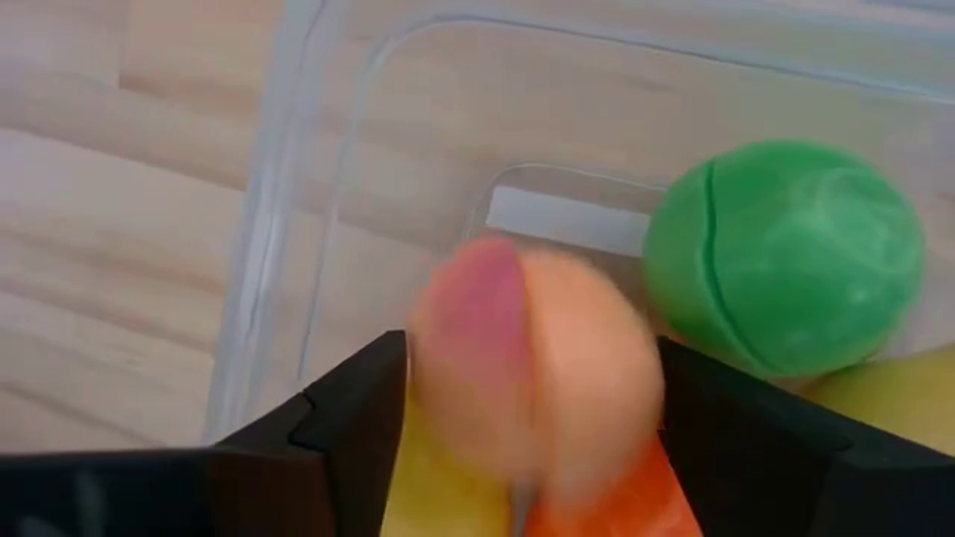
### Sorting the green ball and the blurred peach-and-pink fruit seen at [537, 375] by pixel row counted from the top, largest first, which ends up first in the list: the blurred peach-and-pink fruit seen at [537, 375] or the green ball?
the blurred peach-and-pink fruit

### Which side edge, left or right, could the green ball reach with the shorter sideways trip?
right

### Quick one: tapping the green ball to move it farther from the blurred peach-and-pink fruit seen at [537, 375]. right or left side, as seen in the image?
left

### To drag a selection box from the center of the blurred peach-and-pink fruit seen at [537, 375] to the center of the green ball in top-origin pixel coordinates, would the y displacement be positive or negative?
negative

